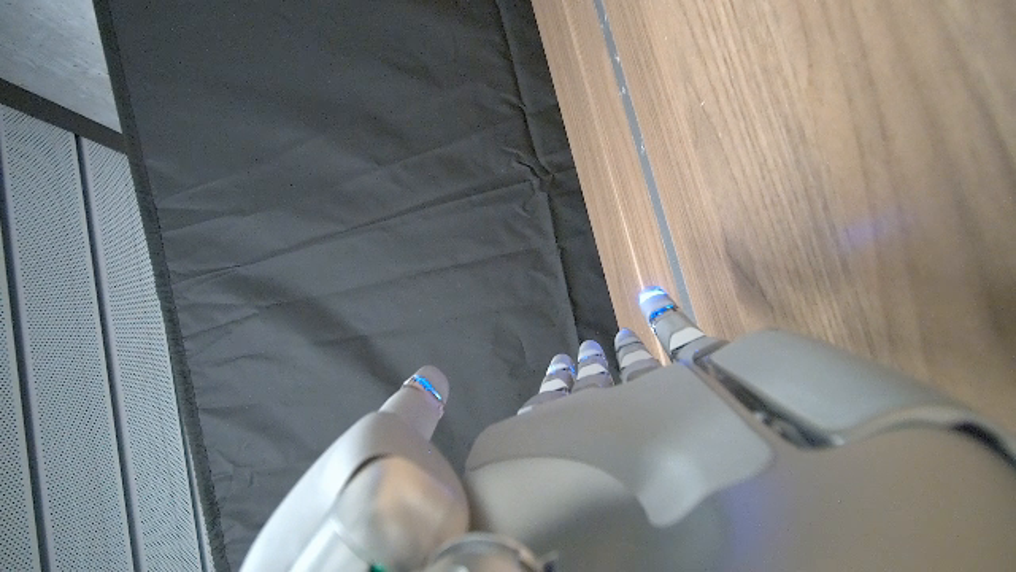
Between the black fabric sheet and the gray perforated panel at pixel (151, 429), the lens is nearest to the black fabric sheet.
